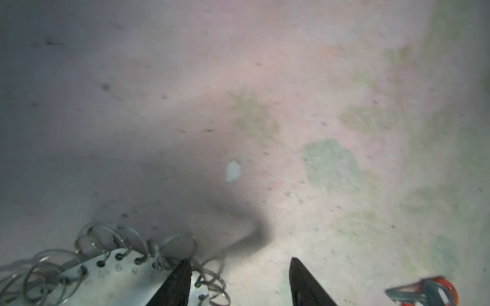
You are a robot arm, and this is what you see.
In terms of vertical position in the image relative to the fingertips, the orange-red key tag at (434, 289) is further down.
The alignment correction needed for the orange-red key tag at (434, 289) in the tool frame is 16.3 centimetres to the right and 6.3 centimetres down.
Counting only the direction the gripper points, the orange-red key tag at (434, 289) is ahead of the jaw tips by 2.1 centimetres.
